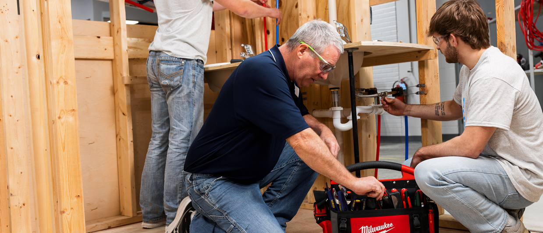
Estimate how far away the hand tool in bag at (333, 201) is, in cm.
153.3
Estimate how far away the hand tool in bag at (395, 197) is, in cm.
148.7
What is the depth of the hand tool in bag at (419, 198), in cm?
149.7
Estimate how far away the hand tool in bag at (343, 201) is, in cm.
149.9
